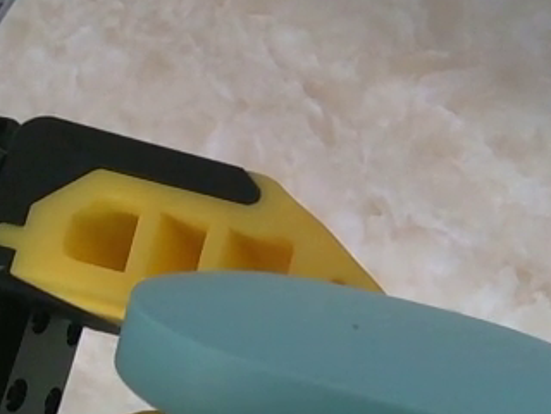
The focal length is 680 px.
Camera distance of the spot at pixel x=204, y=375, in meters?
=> 0.064 m
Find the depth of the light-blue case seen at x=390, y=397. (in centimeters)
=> 5.9 cm
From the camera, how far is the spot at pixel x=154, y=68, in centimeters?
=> 50.7 cm
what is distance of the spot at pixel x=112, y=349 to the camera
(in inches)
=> 18.5 in
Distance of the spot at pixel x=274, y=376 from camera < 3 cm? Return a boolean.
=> False
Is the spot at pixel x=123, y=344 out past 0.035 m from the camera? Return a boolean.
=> True
